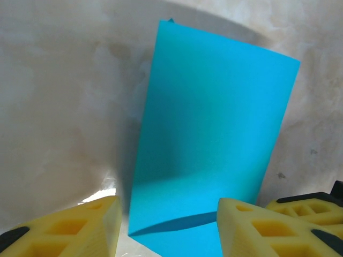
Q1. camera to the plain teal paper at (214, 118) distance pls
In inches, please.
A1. It's about 4.4 in away.

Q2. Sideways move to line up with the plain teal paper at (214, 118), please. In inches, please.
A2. Probably 0.9 in to the right.

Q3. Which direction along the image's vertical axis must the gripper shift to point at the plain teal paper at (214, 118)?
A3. Up, as the camera sees it.

